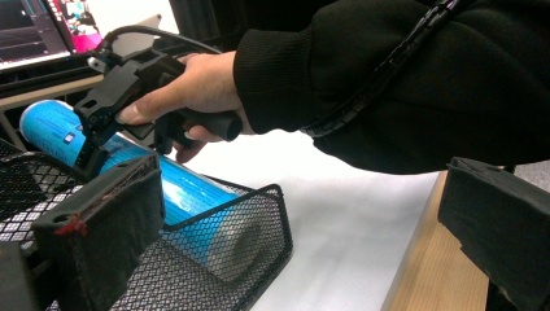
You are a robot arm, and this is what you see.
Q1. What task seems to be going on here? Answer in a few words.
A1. Moving a blue cylinder at a mesh basket

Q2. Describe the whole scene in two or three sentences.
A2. A person in a black sleeve holds a black hand-held gripper device near a blue cylindrical container that leans in a black wire mesh basket. The basket sits on a white surface with a wooden edge showing on the right. A screen is partly visible in the upper left, and dark gripper jaws frame the view at the left and right.

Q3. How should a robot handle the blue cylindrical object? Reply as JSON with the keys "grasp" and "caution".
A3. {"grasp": "close the jaws around the sides of the cylinder", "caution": "lift it clear of the mesh basket's rim and avoid the person's hand"}

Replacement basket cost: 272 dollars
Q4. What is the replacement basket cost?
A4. 272 dollars

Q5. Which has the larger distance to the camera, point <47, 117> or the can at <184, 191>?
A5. Point <47, 117>

